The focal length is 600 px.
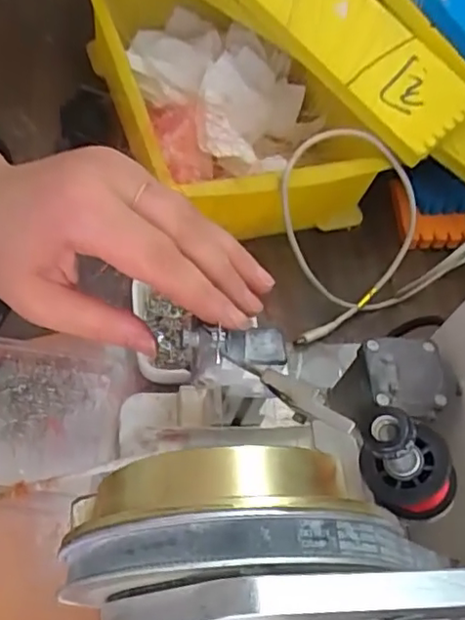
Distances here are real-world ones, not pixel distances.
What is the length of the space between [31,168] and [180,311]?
15.8 cm

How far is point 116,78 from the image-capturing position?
17.63 inches

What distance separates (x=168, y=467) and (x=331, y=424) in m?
0.062

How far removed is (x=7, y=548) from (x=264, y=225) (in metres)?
0.295

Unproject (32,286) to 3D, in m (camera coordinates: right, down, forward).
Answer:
(-0.091, -0.008, 0.275)

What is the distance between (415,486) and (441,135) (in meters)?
0.327

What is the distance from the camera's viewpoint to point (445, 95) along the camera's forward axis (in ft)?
1.487

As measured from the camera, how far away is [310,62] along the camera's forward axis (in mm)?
453

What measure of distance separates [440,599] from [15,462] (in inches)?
10.79

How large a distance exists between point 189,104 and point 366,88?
0.125 m

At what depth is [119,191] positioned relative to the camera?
0.265 metres

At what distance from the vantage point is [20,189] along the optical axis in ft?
0.901

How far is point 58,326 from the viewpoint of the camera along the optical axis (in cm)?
28.2

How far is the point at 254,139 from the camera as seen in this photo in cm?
54.5

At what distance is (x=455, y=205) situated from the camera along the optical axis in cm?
52.0

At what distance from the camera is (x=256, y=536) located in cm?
16.2

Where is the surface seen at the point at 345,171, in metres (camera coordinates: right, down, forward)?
(0.076, -0.089, 0.443)

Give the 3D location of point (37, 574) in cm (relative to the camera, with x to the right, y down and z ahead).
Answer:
(-11.5, 15.7, 32.7)
